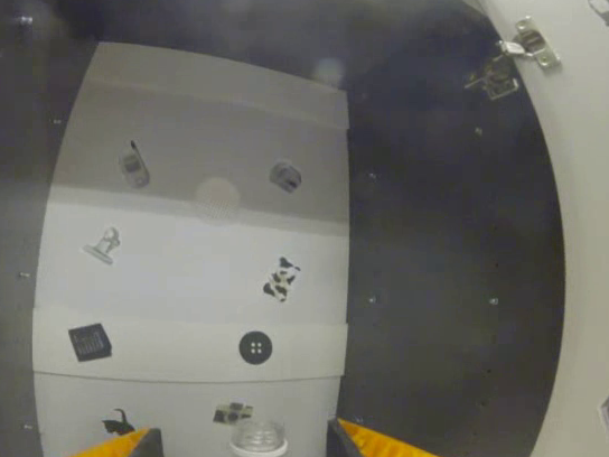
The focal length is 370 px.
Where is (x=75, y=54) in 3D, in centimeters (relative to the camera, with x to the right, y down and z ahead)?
(-23.6, -22.4, 28.8)

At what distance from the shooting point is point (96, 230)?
323 millimetres

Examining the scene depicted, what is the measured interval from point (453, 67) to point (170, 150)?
335mm

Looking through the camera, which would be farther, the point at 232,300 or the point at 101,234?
the point at 232,300

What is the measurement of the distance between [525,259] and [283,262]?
0.266m

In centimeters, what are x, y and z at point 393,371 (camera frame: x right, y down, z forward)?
(10.0, 16.9, 34.8)

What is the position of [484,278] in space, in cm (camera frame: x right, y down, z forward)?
(15.6, 4.5, 27.7)

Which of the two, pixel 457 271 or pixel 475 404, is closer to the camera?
pixel 475 404

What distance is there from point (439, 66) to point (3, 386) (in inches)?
21.36

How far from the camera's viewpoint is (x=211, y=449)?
1.033 ft

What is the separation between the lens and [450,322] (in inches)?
11.80

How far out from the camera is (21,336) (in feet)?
0.760

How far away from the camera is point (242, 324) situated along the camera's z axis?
1.224 ft

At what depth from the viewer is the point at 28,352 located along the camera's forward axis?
0.245 m

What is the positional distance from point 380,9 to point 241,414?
1.724 feet

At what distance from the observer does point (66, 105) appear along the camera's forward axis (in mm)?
307

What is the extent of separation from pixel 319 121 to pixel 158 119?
22.8 cm

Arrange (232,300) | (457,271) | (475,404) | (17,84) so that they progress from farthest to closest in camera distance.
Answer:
(232,300) > (457,271) > (475,404) > (17,84)

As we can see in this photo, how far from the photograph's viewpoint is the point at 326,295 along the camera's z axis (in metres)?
0.434

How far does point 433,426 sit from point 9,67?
479mm

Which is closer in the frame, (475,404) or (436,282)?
(475,404)

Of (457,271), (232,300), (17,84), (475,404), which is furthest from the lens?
(232,300)

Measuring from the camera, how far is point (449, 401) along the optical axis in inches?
10.68
